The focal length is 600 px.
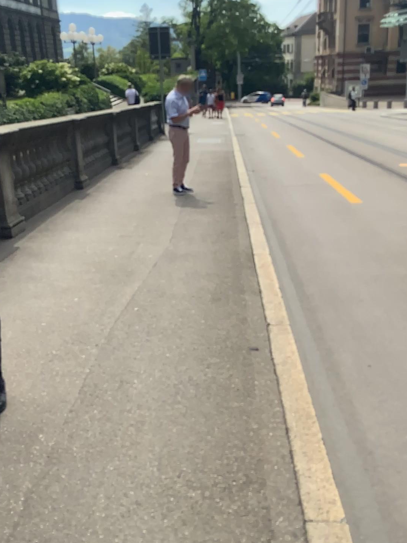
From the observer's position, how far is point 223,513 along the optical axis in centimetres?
209

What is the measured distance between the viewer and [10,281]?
4571mm

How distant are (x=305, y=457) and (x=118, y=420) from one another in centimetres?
84

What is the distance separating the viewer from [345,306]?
4.25 m

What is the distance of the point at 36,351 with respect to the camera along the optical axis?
335 cm

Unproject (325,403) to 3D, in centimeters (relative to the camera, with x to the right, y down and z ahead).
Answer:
(61, 66, 300)

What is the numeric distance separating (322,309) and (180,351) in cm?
132

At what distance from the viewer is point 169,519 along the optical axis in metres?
2.06

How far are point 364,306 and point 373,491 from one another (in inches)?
80.0

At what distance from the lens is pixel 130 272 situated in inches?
187

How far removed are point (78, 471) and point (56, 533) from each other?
341 millimetres

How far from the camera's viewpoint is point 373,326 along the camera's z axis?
3894mm

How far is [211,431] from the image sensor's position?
2593 mm

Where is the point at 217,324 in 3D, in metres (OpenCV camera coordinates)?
(0.09, 0.33, 3.76)

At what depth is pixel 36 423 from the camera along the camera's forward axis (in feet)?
8.68

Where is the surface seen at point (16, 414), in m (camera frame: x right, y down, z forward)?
(-0.85, 0.65, 2.71)
